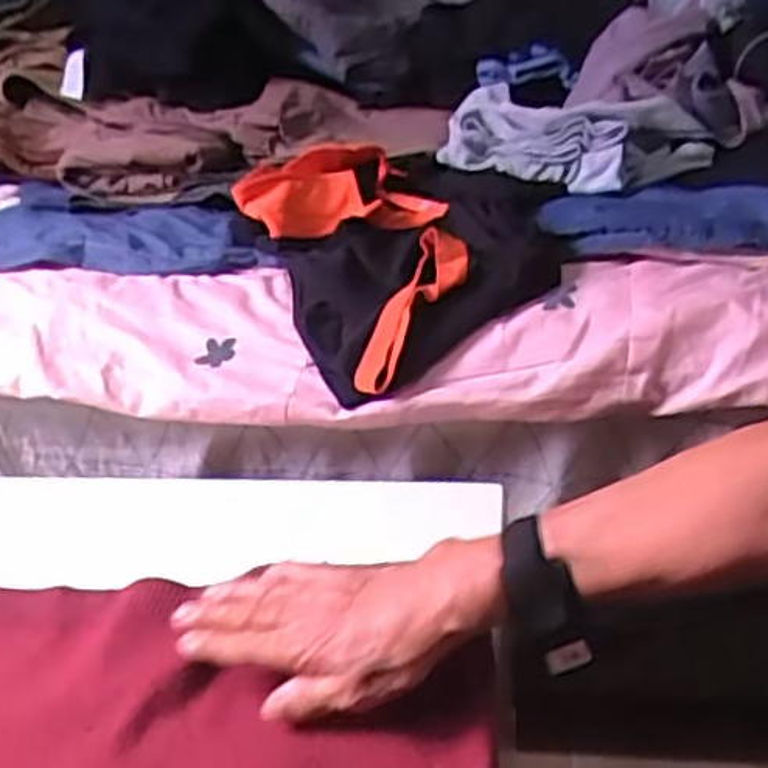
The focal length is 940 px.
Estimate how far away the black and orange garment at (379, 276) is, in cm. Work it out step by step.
Edge pixels: (292, 315), (554, 187)
Real size ≈ 25.8 cm
Size in the image = √((554 - 292)² + (315 - 187)²) = 292 px
Distance from the camera = focal length × real size / size in the image = 940 × 25.8 / 292 = 83.1 cm
